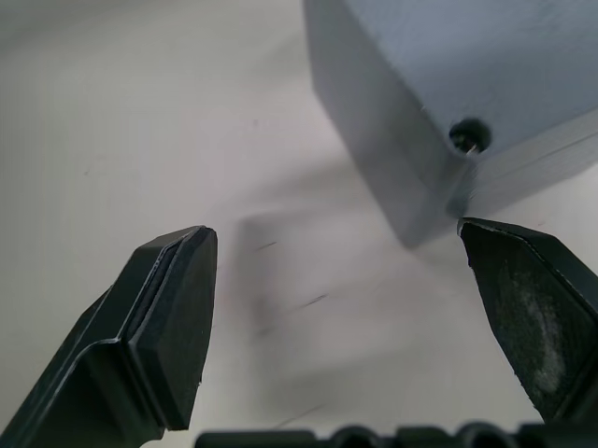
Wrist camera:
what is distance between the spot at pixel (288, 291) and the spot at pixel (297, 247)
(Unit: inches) 0.6 inches
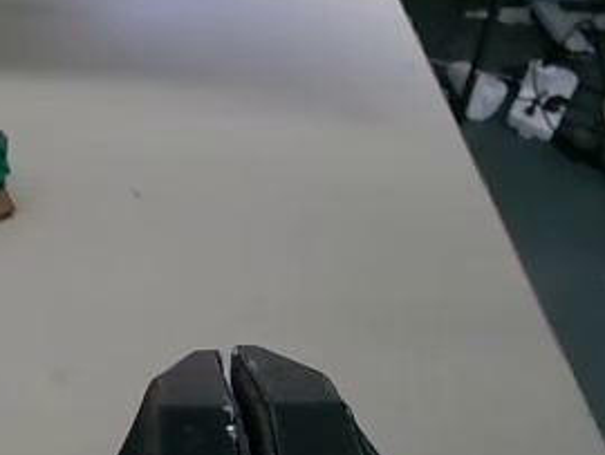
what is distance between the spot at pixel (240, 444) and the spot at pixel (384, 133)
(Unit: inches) 10.1 inches
